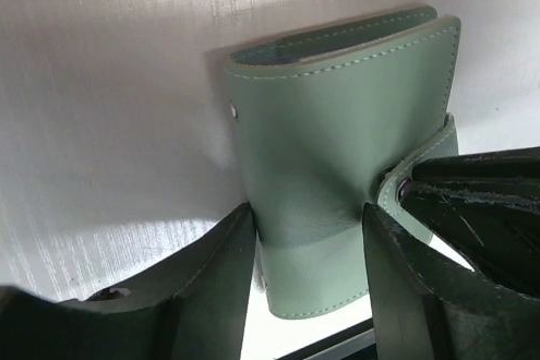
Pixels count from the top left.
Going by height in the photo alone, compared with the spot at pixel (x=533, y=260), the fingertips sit higher.
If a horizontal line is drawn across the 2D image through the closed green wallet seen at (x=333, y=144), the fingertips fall below it.
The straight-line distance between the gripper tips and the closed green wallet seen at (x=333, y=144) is 1.3 in.
